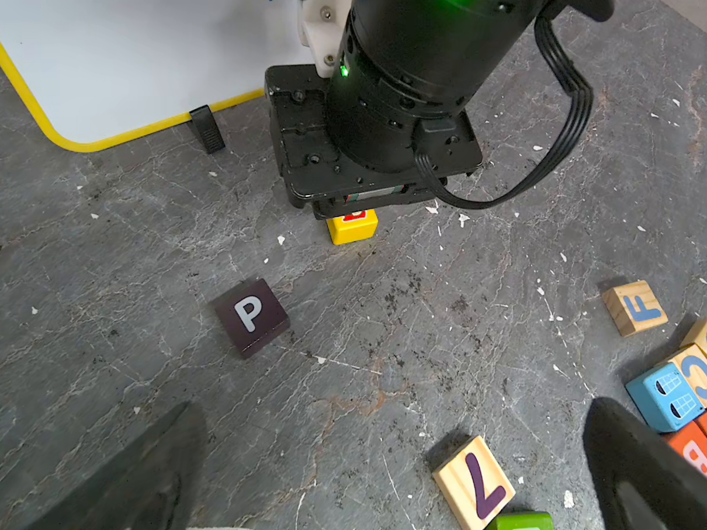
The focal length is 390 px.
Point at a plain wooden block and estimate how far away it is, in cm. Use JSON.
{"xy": [631, 301], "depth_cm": 27.0}
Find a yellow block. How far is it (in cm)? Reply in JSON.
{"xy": [351, 228], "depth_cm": 25.3}
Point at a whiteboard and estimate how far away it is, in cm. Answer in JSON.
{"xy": [137, 34], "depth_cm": 23.7}
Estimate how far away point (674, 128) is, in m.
0.41
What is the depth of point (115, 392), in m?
0.20
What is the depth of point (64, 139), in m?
0.24
